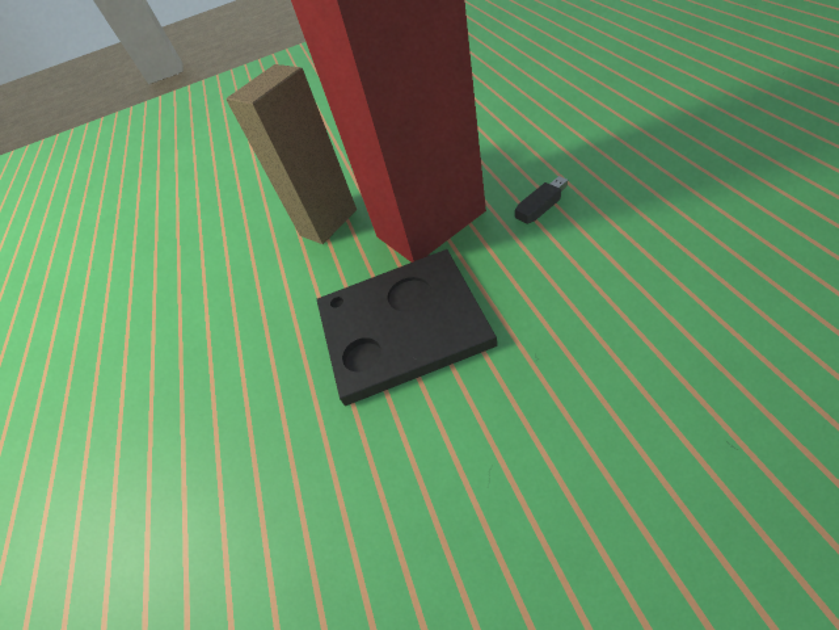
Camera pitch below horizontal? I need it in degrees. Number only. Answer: 51
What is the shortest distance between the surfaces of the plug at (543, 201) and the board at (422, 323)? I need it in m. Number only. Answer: 0.057
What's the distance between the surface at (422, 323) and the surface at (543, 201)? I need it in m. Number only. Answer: 0.127
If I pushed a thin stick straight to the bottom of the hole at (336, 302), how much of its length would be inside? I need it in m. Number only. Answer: 0.004
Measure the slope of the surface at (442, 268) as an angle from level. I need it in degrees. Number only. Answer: 0
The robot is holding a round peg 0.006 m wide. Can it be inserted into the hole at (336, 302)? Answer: Yes.
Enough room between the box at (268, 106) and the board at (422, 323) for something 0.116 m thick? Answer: No.
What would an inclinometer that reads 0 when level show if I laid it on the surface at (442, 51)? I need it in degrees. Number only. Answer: 90
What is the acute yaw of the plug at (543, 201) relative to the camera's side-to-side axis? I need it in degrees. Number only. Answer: 42
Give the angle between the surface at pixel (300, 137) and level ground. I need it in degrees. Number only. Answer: 90
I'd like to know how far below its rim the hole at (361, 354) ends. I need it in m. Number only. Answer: 0.006
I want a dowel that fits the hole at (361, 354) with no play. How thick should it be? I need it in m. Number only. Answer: 0.024
